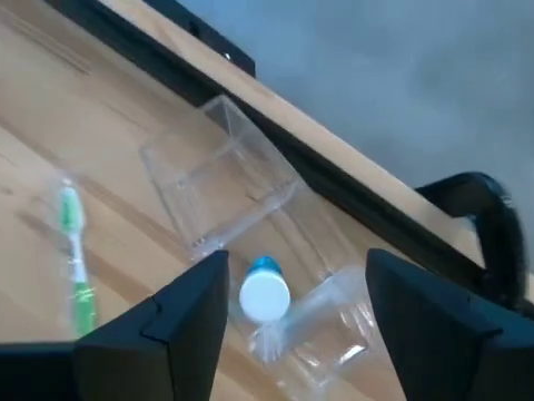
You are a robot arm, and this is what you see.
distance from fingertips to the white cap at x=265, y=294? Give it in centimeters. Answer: That's about 5.6 centimeters.
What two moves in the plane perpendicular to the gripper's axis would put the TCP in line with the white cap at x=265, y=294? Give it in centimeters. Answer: Move 1.2 centimeters to the left and 3.9 centimeters down.
